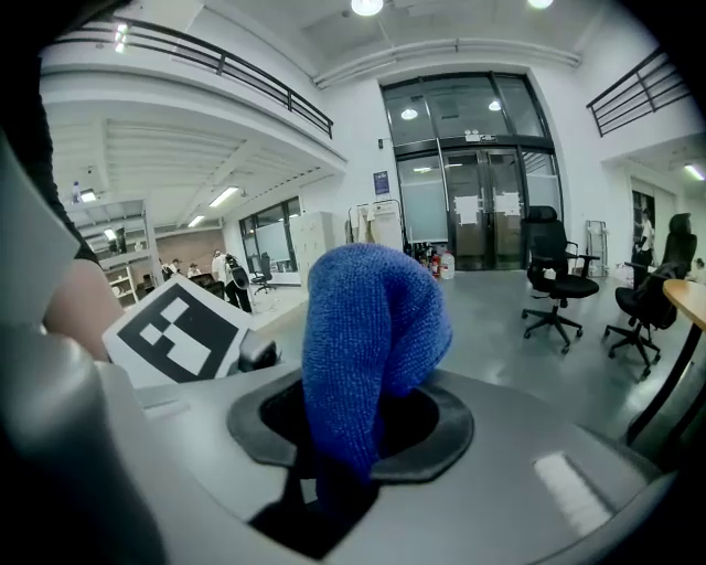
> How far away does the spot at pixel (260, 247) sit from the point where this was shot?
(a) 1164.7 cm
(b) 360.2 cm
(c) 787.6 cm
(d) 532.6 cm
(d) 532.6 cm
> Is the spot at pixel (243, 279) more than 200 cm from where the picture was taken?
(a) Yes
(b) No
(a) Yes
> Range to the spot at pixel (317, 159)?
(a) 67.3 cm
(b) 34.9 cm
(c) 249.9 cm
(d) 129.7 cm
(c) 249.9 cm
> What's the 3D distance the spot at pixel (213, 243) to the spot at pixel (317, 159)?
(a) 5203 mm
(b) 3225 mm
(a) 5203 mm
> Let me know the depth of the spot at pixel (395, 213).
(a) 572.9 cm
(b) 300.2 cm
(b) 300.2 cm
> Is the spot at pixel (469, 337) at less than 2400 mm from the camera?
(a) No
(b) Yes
(b) Yes
